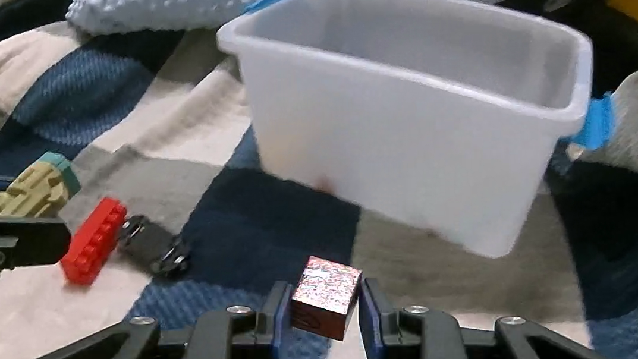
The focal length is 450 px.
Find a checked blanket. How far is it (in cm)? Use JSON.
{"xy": [34, 73], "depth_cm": 44.6}
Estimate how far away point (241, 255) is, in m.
0.32
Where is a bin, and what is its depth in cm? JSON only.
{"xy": [408, 145], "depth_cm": 29.9}
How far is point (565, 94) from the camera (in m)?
0.29
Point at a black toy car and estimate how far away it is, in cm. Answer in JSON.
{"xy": [156, 249], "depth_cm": 29.9}
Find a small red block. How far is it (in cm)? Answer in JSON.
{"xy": [326, 304], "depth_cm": 13.1}
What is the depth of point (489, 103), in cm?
23.7
